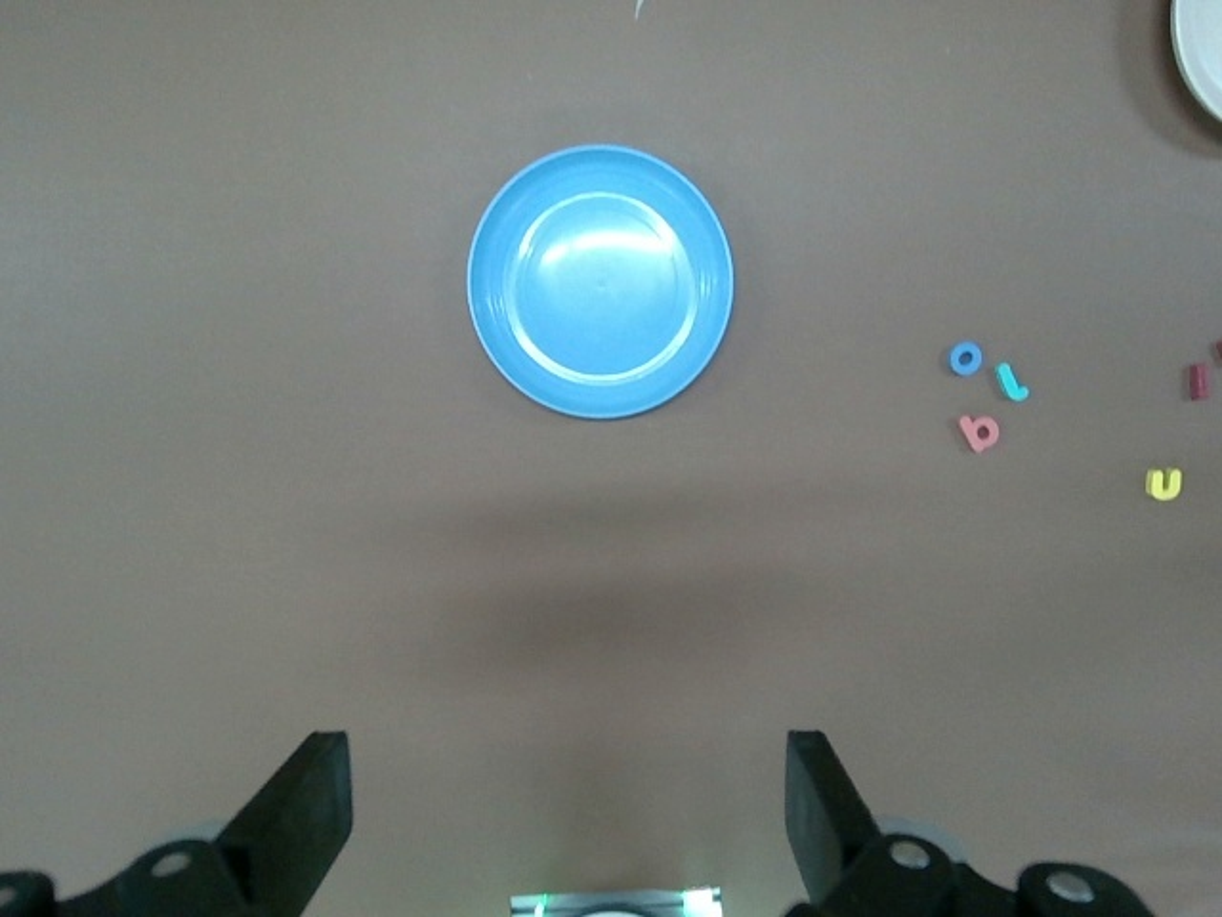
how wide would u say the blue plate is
Somewhere near 19.6 centimetres.
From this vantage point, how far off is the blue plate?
Around 56.6 centimetres.
